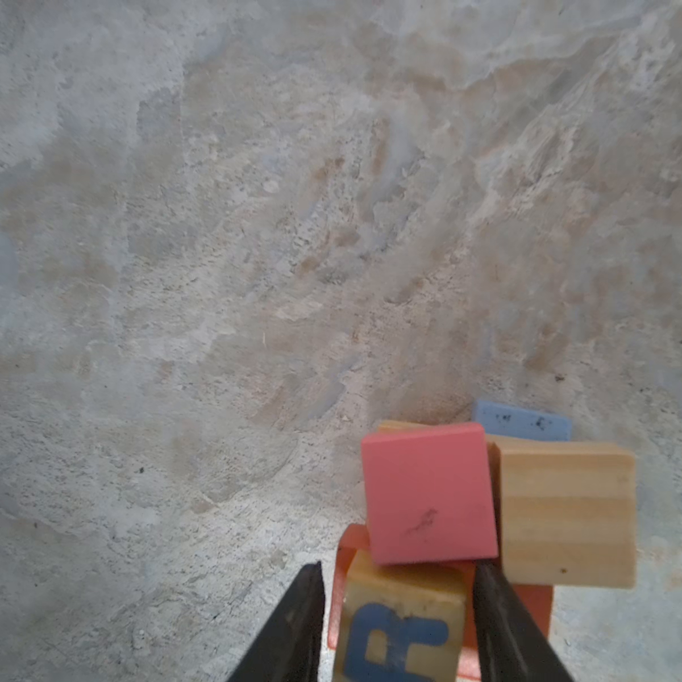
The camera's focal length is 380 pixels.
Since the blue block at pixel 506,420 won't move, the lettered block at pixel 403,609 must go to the right in the image to meet it.
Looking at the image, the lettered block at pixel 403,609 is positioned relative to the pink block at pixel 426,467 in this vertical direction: down.
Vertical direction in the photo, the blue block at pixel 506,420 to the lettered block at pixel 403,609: down.
